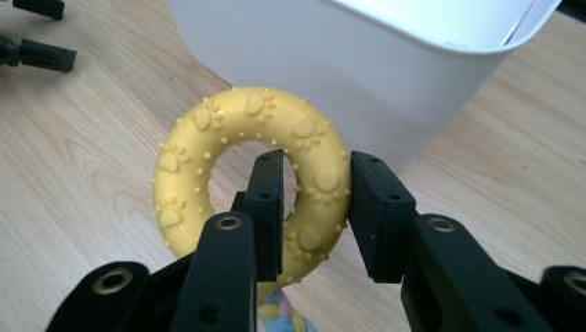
The camera sees the point at column 582, row 151 at a depth of 264 mm.
Measured point to point, the point at column 437, row 86 and the point at column 260, row 79 are 134 mm apart.
In camera coordinates, the point at column 437, row 86 has a depth of 134 mm.
